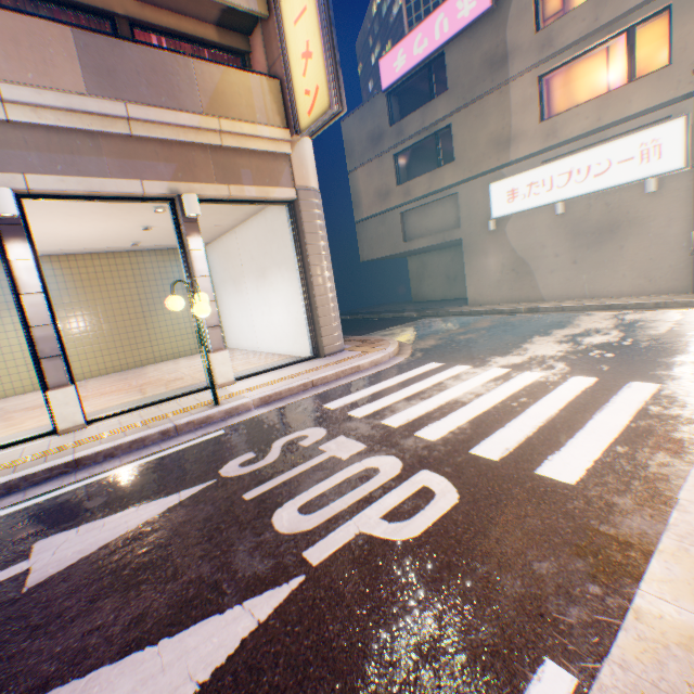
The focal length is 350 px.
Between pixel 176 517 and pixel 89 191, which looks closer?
pixel 176 517

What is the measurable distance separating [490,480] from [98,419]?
713 centimetres

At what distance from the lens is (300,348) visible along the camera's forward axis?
1045 centimetres

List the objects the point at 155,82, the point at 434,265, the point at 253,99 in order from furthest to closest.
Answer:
the point at 434,265, the point at 253,99, the point at 155,82

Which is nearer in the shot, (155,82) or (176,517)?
(176,517)

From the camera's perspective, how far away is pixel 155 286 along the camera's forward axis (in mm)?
13672

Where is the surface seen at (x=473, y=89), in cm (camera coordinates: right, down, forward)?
(537, -1095, 1476)

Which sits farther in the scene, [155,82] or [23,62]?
[155,82]

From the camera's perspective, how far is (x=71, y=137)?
6191mm

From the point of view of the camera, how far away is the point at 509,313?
1384 cm

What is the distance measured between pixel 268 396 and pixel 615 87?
49.9 ft

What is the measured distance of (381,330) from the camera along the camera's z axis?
49.2 feet

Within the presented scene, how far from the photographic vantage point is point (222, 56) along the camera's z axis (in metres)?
9.09

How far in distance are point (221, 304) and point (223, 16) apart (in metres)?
9.40

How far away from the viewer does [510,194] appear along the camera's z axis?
14328mm

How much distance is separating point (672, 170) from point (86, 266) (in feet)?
63.6

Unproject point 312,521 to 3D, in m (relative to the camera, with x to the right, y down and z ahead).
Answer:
(-0.31, 1.60, 3.18)

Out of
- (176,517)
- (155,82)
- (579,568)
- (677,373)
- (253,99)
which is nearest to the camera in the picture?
(579,568)

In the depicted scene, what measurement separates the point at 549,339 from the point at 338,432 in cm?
641

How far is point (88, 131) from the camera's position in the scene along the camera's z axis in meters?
6.30

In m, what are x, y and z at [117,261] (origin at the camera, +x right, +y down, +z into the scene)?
(-8.51, -3.16, 12.88)

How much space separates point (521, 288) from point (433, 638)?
15.4m

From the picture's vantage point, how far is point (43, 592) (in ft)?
9.23
